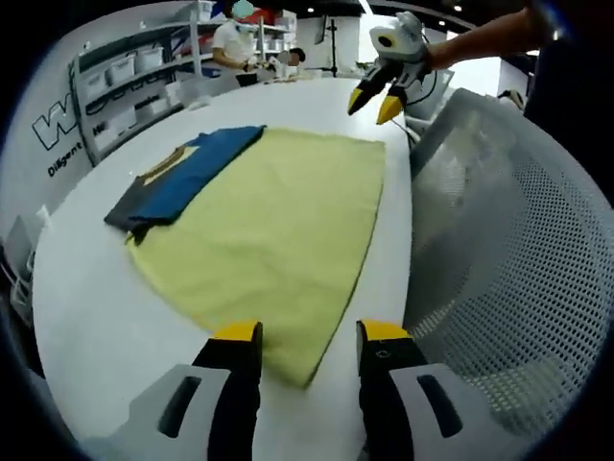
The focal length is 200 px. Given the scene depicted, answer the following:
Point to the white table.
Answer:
(96, 308)

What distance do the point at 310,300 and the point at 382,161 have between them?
237 millimetres

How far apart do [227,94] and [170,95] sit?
1320 mm

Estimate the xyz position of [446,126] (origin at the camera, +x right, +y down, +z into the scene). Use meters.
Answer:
(0.224, -0.170, 0.249)

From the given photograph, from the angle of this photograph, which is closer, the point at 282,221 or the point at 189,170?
the point at 282,221

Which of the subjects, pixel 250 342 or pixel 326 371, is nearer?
pixel 250 342

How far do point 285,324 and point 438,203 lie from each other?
0.205m

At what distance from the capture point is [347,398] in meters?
0.094

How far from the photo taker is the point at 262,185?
0.244 meters

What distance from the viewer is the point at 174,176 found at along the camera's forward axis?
27.5cm

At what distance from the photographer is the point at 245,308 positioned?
13.8cm

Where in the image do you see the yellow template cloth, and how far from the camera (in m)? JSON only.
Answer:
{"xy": [278, 240], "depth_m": 0.184}

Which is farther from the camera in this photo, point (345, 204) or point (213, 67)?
point (213, 67)

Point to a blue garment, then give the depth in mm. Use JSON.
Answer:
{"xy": [186, 178], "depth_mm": 264}

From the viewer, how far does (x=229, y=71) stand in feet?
3.896

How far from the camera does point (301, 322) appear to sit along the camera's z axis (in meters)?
0.132

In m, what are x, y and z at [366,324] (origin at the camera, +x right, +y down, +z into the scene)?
(0.032, 0.054, 0.104)

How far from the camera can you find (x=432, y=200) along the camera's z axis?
0.711ft

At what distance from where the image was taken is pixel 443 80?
0.615 m

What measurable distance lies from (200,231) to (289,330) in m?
0.138
